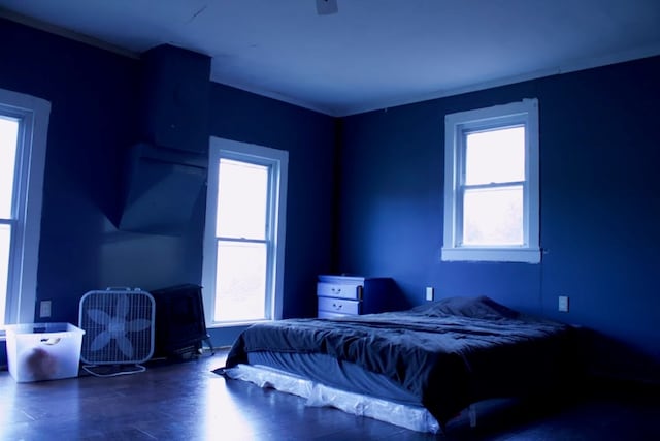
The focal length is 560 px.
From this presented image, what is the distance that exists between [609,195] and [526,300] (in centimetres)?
107

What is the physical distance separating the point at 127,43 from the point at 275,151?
175 centimetres

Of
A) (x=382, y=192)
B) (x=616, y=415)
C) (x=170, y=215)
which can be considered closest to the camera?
(x=616, y=415)

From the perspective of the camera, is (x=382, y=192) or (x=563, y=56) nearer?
(x=563, y=56)

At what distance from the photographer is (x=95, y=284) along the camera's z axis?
4359mm

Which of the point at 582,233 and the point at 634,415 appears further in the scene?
the point at 582,233

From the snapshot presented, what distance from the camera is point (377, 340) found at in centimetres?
321

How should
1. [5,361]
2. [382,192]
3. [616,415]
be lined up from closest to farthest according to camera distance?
[616,415], [5,361], [382,192]

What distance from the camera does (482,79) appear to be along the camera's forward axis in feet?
16.5

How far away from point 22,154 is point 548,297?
4.22 meters

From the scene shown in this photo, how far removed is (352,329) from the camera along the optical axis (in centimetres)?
358

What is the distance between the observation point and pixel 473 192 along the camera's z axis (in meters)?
5.18

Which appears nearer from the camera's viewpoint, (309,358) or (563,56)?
(309,358)

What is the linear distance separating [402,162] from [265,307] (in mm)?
2011

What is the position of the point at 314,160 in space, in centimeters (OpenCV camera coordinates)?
(-17, -65, 605)

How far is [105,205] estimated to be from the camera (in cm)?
443

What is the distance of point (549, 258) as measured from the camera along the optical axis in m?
4.62

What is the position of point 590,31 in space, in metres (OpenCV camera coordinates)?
(1.84, -1.33, 3.95)

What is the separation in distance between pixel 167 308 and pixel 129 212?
82 cm

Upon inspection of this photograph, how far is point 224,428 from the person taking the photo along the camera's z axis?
2.81 metres

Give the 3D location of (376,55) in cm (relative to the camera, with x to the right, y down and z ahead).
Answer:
(38, -134, 453)

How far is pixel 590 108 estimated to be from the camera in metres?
4.50

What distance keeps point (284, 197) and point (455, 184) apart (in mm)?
1702
